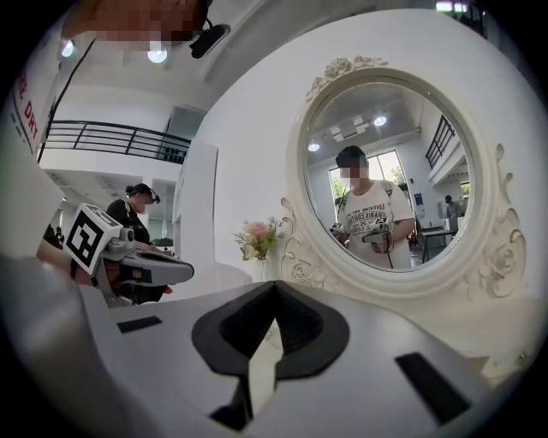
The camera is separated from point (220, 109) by 136cm.
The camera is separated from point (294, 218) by 39cm.
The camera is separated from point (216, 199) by 99cm.
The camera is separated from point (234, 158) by 80cm.
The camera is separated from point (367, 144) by 28cm.
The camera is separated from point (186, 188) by 88cm.
